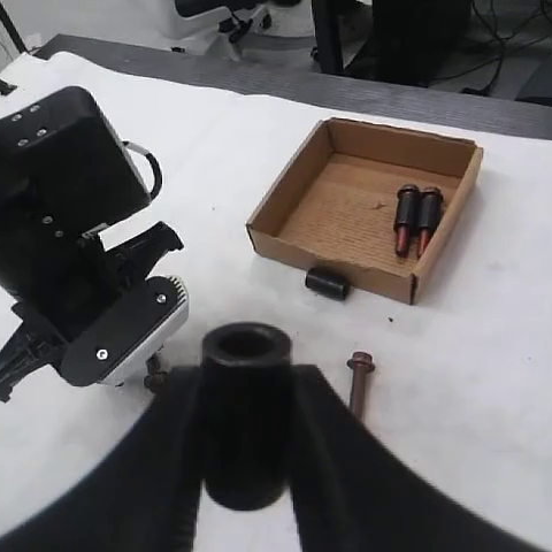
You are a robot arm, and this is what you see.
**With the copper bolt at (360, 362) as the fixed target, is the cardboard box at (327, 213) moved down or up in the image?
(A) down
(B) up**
A

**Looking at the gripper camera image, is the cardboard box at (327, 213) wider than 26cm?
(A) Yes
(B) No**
B

